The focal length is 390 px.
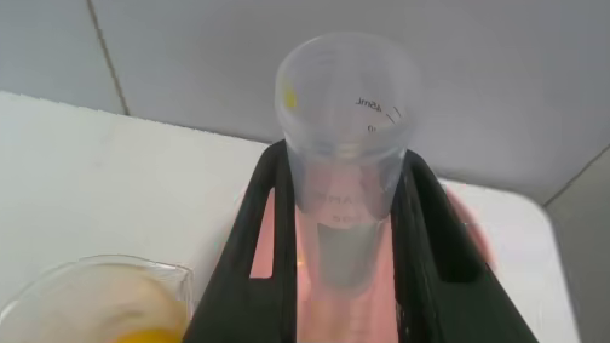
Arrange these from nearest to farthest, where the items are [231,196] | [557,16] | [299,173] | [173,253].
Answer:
[299,173] < [557,16] < [173,253] < [231,196]

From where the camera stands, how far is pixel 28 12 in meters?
0.291

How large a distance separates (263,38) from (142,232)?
0.552 ft

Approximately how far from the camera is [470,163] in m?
0.342

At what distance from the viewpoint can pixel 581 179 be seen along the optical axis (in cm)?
33.3

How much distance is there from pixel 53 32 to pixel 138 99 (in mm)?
78

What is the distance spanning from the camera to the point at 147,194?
1.033 ft

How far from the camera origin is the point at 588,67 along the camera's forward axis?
255 millimetres

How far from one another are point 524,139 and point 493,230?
81mm

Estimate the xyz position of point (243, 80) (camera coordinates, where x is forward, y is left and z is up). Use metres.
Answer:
(0.308, 0.048, 0.071)

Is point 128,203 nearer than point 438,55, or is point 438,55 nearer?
point 438,55

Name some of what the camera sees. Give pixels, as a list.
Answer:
- tube (347, 109)

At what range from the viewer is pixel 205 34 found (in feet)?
0.922

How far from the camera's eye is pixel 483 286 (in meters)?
0.076

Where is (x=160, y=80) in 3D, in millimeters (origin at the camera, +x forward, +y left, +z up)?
(322, 118, 74)

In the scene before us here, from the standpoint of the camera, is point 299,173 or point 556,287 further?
point 556,287

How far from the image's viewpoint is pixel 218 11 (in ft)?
0.872

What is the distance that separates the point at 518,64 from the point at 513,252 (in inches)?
6.16
